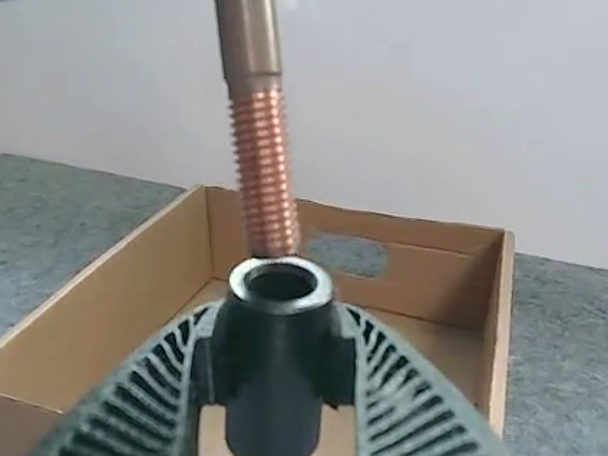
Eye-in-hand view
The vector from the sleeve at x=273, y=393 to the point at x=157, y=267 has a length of 27.0 cm.
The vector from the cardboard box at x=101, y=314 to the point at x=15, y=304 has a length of 9.2 cm.
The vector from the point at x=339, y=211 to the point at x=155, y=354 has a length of 26.6 cm.
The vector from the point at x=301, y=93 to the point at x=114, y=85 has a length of 16.0 cm.
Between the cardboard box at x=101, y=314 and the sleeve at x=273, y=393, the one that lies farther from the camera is the cardboard box.
